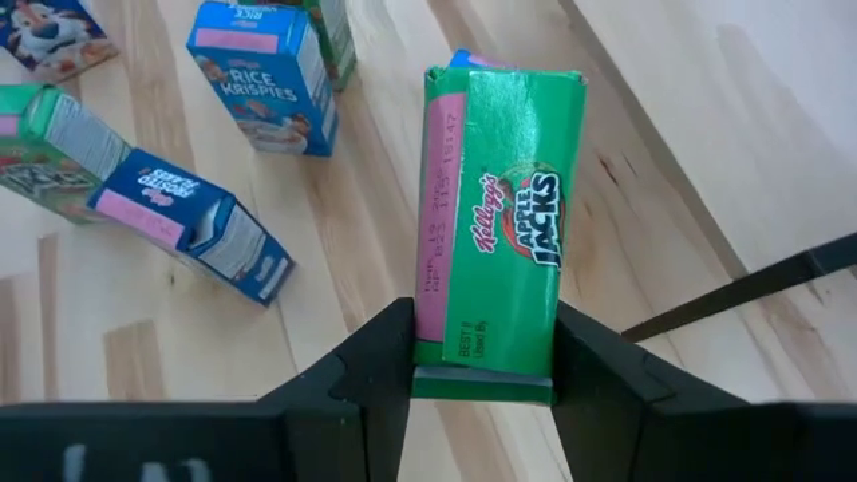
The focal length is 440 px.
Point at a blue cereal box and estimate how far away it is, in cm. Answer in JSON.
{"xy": [251, 42], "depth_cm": 27.6}
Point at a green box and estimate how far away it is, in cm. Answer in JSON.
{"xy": [326, 26], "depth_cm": 33.9}
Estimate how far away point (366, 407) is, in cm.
6.1
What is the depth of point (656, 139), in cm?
22.5
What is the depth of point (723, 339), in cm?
32.6
